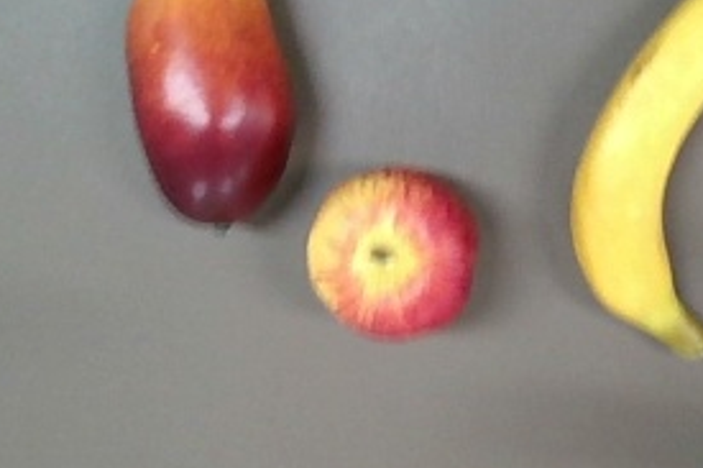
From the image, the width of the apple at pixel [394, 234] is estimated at 6.8 centimeters.
